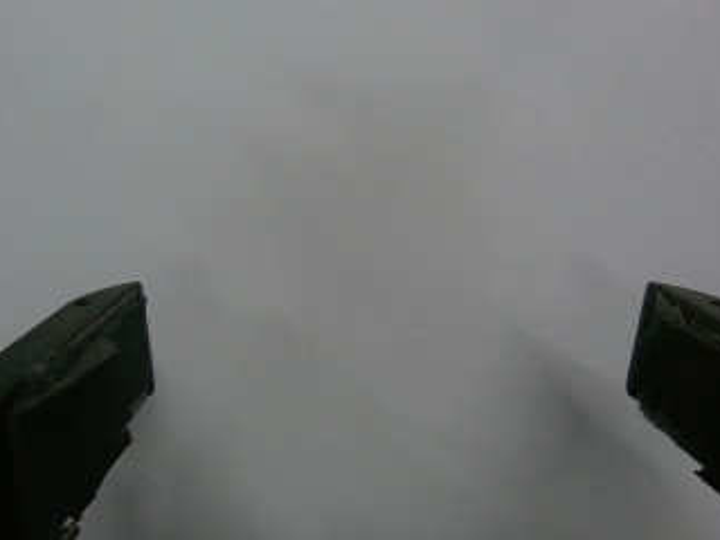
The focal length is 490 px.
> If I'm looking through this camera, how far away is the point at column 322, row 415?
a) 0.417 m b) 0.112 m c) 0.216 m
b
> What depth does the camera see the point at column 597, row 113 at?
a) 0.319 m b) 0.148 m
b
> Say the depth of the point at column 583, row 460.
a) 0.445 m b) 0.219 m c) 0.108 m d) 0.904 m
c
> Say the depth of the point at column 523, row 358.
a) 0.062 m b) 0.117 m c) 0.033 m d) 0.221 m
b
> How far does the camera sit from the point at column 547, row 471?
a) 0.176 m b) 0.108 m
b
> I want to know how far the point at column 217, row 120 is from the camera.
a) 0.305 m b) 0.146 m
b
> What's the distance to the point at column 194, row 97 from the camera position?
a) 0.149 m b) 0.068 m c) 0.713 m d) 0.327 m
a
